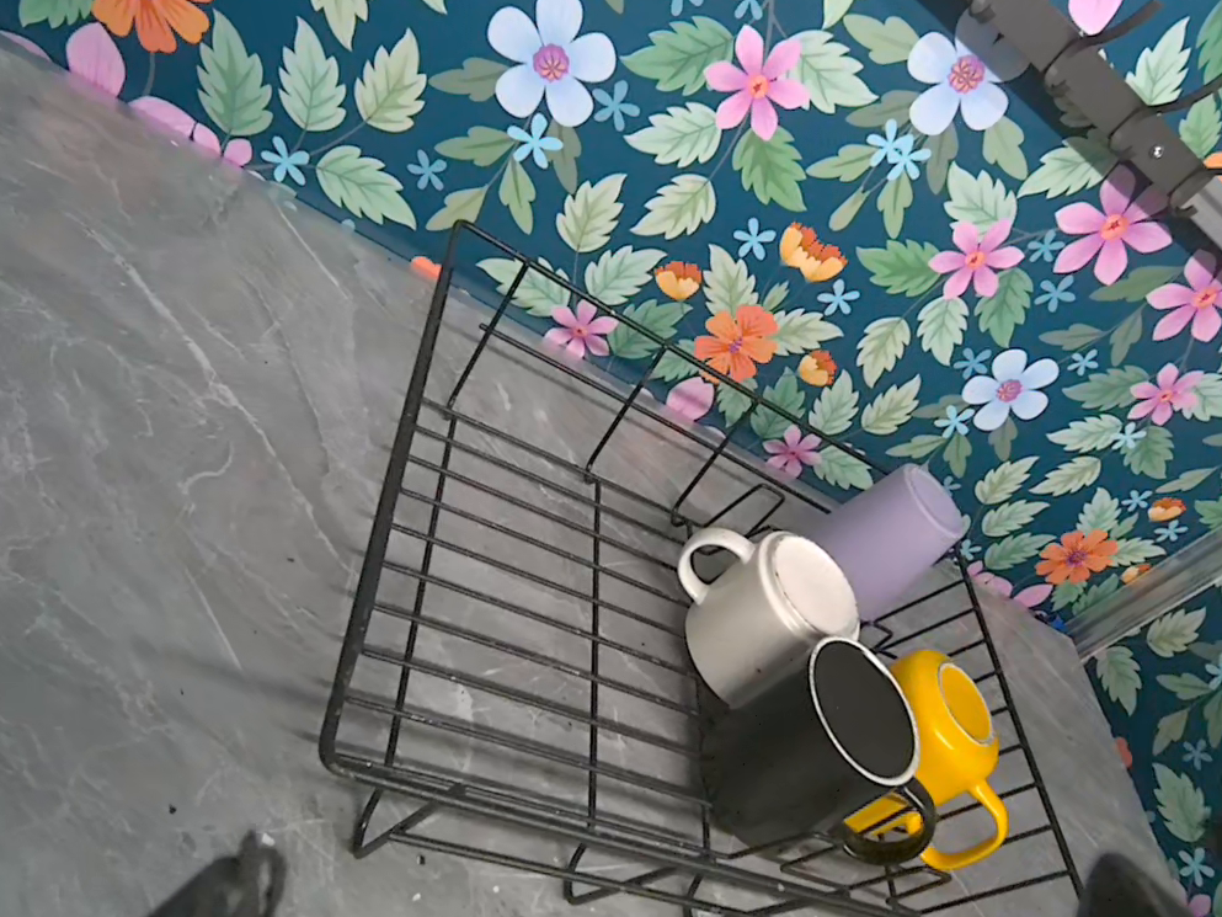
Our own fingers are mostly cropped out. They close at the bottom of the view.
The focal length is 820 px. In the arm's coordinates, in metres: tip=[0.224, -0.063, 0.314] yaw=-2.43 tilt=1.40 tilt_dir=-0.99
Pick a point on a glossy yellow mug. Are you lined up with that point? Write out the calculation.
Glossy yellow mug: pixel (949, 709)
Spot straight below the gripper: below the image
Gap right in the image ~ 0.329 m
Gap up in the image ~ 0.241 m
Image right, in the arm's axes = (cos(yaw), sin(yaw)) = (cos(-2.43), sin(-2.43)) = (-0.757, -0.653)
Image up, in the arm's axes = (-sin(yaw), cos(yaw)) = (0.653, -0.757)
Move = gap right * image right + gap up * image up = 0.329 * (-0.757, -0.653) + 0.241 * (0.653, -0.757) = (-0.092, -0.397) m
New position = tip + move = (0.224, -0.063) + (-0.092, -0.397) = (0.132, -0.460) m
Length of the move = sqrt((-0.092)**2 + (-0.397)**2) = 0.408 m
Lined up (within 0.02 m)? 0.408 >= 0.02, so no
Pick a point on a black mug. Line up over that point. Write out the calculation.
Black mug: pixel (817, 745)
Spot straight below the gripper: below the image
Gap right in the image ~ 0.226 m
Gap up in the image ~ 0.190 m
Image right, in the arm's axes = (cos(yaw), sin(yaw)) = (cos(-2.43), sin(-2.43)) = (-0.757, -0.653)
Image up, in the arm's axes = (-sin(yaw), cos(yaw)) = (0.653, -0.757)
Move = gap right * image right + gap up * image up = 0.226 * (-0.757, -0.653) + 0.190 * (0.653, -0.757) = (-0.047, -0.291) m
New position = tip + move = (0.224, -0.063) + (-0.047, -0.291) = (0.177, -0.354) m
Length of the move = sqrt((-0.047)**2 + (-0.291)**2) = 0.295 m
Already lined up (within 0.02 m)? 0.295 >= 0.02, so no
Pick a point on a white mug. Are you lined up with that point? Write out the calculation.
White mug: pixel (777, 601)
Spot straight below the gripper: below the image
Gap right in the image ~ 0.216 m
Gap up in the image ~ 0.278 m
Image right, in the arm's axes = (cos(yaw), sin(yaw)) = (cos(-2.43), sin(-2.43)) = (-0.757, -0.653)
Image up, in the arm's axes = (-sin(yaw), cos(yaw)) = (0.653, -0.757)
Move = gap right * image right + gap up * image up = 0.216 * (-0.757, -0.653) + 0.278 * (0.653, -0.757) = (0.018, -0.351) m
New position = tip + move = (0.224, -0.063) + (0.018, -0.351) = (0.242, -0.414) m
Length of the move = sqrt(0.018**2 + (-0.351)**2) = 0.351 m
Lined up (within 0.02 m)? 0.351 >= 0.02, so no
